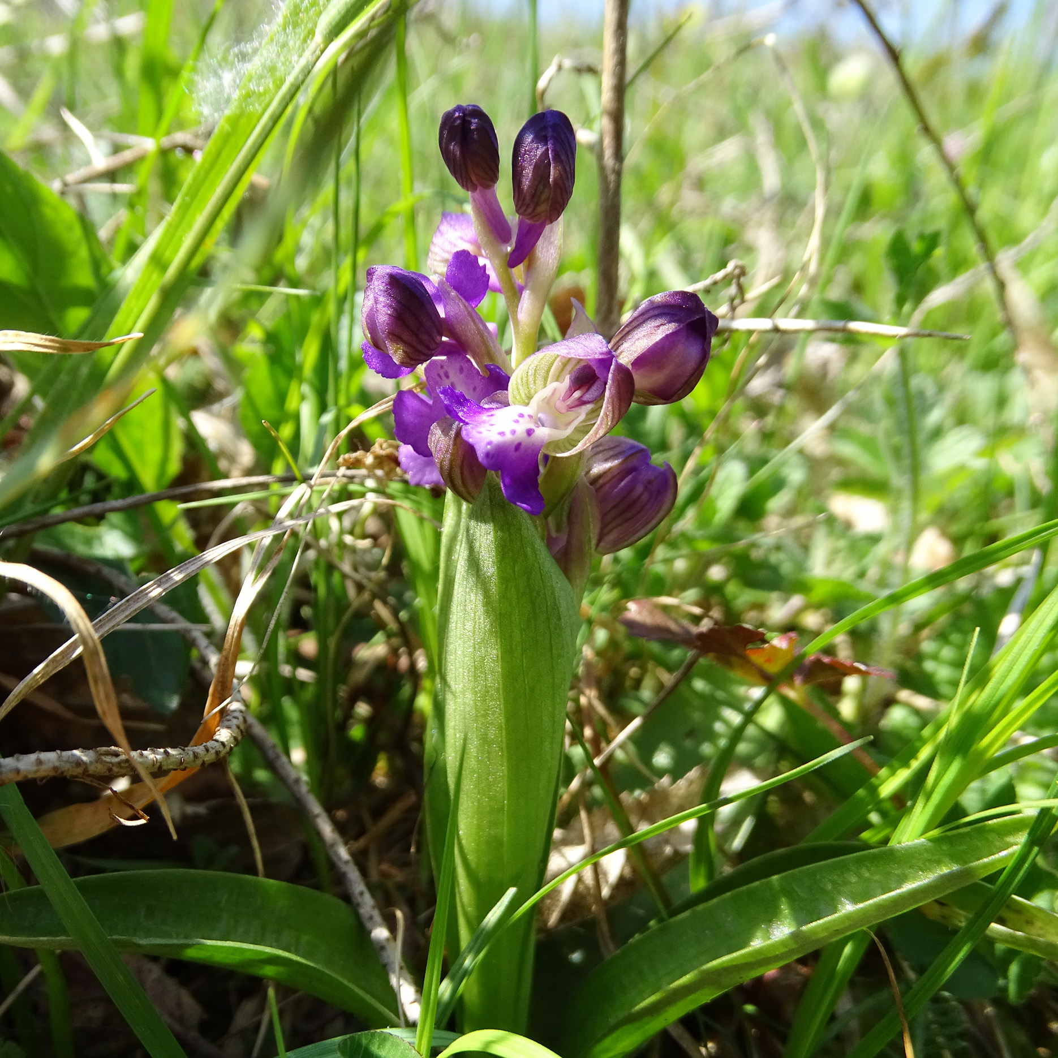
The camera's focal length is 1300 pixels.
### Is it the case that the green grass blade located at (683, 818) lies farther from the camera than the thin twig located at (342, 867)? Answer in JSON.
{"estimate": false}

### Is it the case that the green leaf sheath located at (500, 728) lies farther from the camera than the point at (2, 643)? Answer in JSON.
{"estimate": false}

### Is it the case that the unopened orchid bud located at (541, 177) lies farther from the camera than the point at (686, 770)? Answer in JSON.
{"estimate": false}

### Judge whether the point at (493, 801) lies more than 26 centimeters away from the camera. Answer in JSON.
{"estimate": false}

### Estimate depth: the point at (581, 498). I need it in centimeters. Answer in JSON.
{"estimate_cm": 14.3}

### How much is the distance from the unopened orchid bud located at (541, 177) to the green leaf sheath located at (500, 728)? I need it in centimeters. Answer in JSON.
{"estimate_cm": 5.8}

